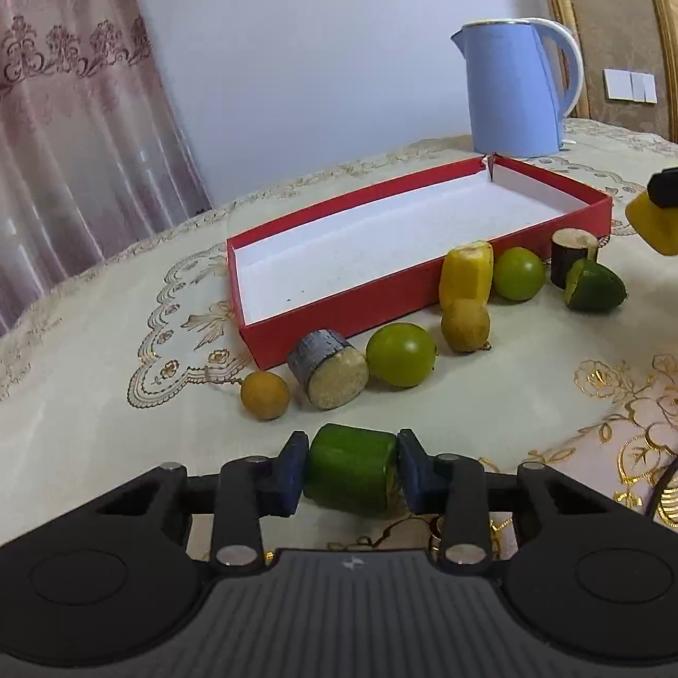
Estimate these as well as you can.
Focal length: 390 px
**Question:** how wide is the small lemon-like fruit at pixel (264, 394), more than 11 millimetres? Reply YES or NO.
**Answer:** YES.

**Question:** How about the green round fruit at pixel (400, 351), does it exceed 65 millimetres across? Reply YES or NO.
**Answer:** NO.

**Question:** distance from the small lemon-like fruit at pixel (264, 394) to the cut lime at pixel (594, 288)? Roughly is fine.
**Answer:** 200 millimetres.

